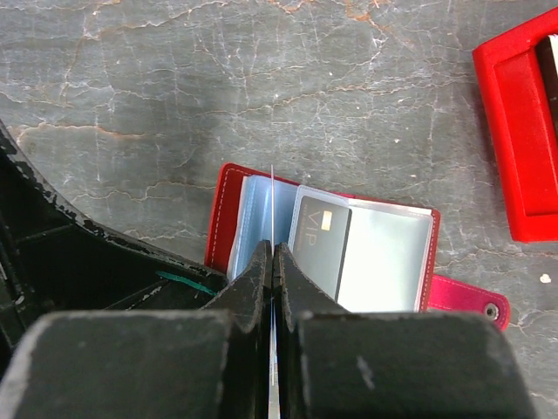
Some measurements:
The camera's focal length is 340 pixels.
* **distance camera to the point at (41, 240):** 4 inches
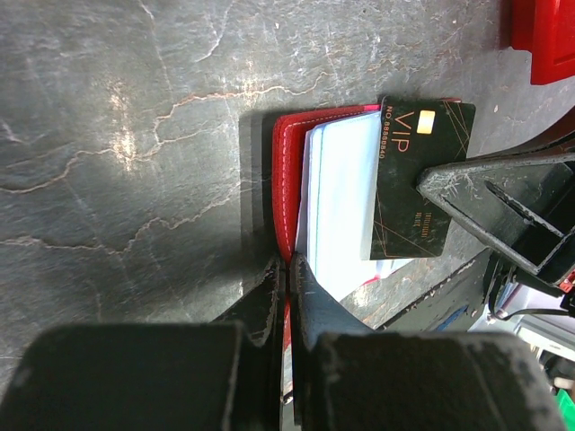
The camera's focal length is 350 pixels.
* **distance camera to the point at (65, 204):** 4 inches
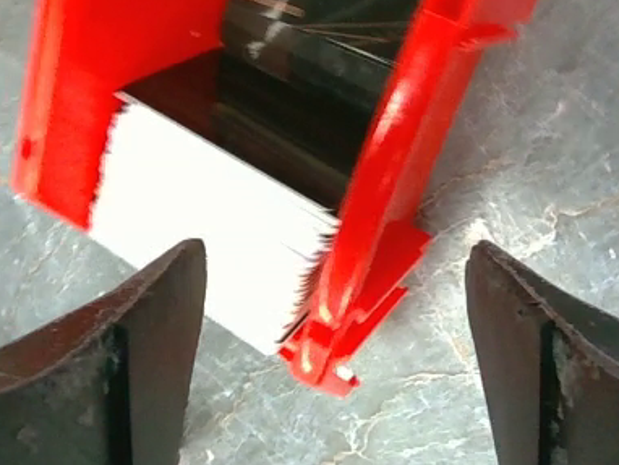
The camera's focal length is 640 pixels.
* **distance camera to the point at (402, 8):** 8 inches
